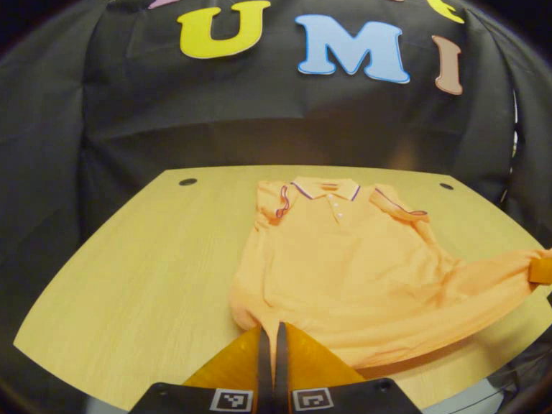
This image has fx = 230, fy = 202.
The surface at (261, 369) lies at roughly 81 millimeters from the camera.
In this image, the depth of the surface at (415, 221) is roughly 419 millimeters.
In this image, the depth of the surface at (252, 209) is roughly 511 millimeters.
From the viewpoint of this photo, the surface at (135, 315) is 228 millimeters away.
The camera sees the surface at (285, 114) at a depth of 714 millimeters.
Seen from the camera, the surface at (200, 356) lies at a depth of 189 millimeters.
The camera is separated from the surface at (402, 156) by 768 millimeters.
